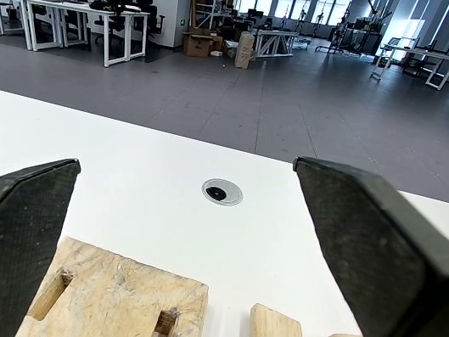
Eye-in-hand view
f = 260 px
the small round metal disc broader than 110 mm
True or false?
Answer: false
